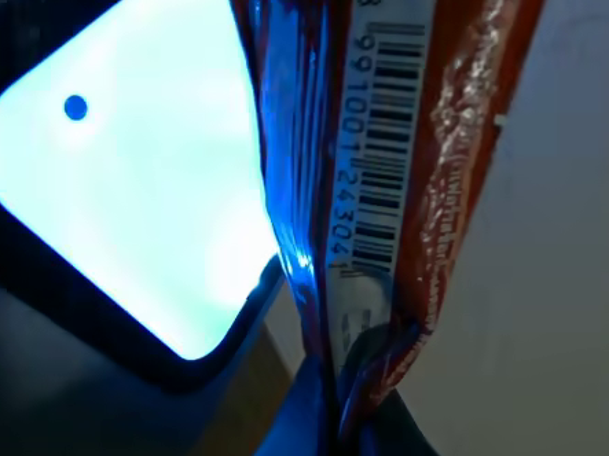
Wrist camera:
Q1. For pixel (572, 192) and pixel (483, 364), whose distance to the camera is larger?
A1. Pixel (483, 364).

Q2. Can you tell how far pixel (543, 319) is from the camera, in millimetres?
A2. About 219 millimeters.

Q3. Estimate the distance that separates pixel (462, 452) and pixel (572, 192). [millimetres]
A3. About 235 millimeters.

